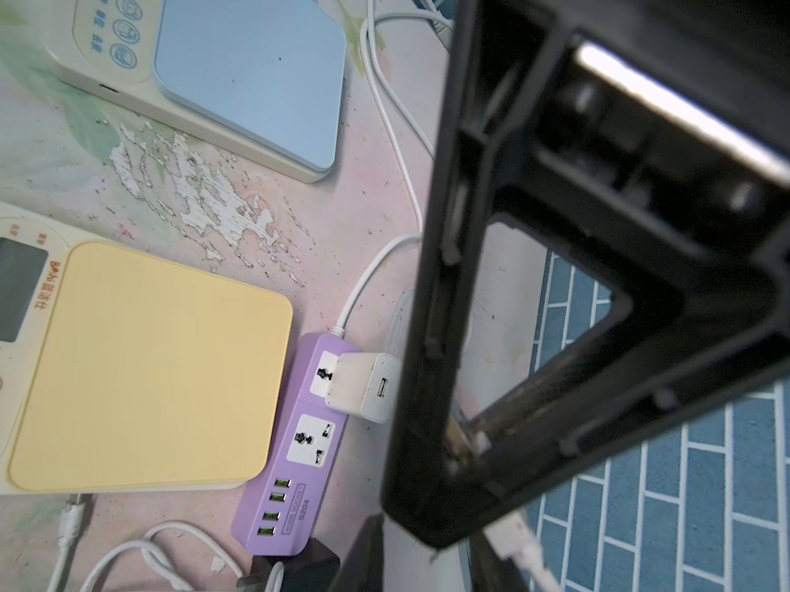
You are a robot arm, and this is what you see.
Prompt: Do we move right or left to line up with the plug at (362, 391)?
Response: left

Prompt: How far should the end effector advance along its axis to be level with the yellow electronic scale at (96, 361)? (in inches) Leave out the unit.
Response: 4.1

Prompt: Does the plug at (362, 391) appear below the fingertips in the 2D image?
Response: no

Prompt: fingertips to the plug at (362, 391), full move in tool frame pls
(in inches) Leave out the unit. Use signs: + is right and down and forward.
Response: (-1.7, 2.7, 5.9)

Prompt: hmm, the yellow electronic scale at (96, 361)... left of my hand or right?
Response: left

